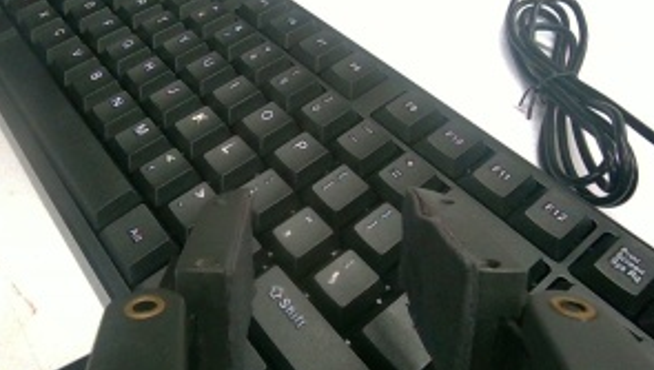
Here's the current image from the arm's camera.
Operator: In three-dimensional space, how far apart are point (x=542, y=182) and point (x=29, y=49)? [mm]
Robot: 205
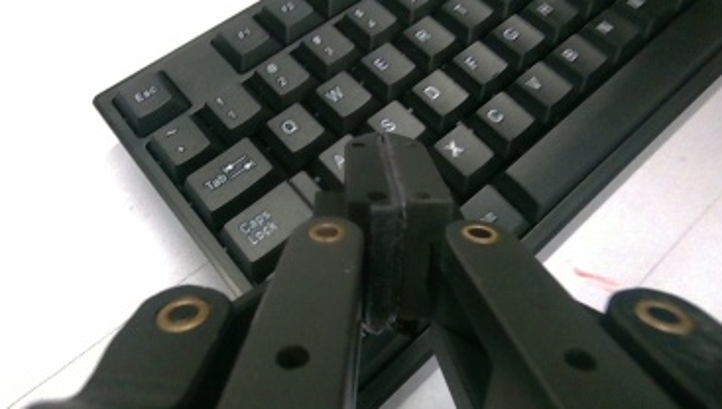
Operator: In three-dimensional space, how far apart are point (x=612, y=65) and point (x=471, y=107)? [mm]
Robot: 54
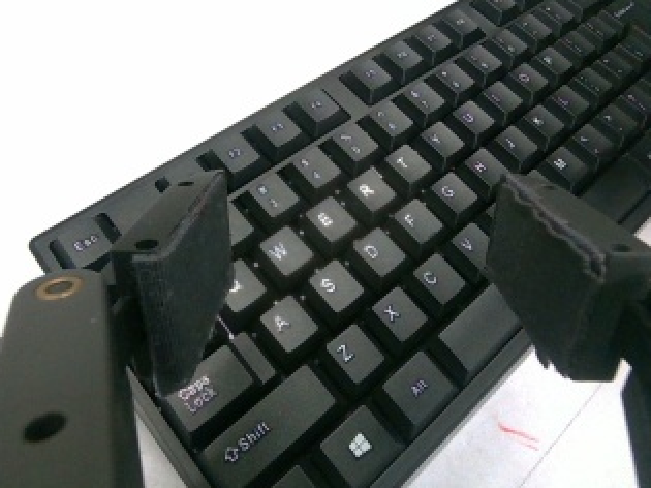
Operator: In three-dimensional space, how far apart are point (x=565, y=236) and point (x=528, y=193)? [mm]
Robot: 17
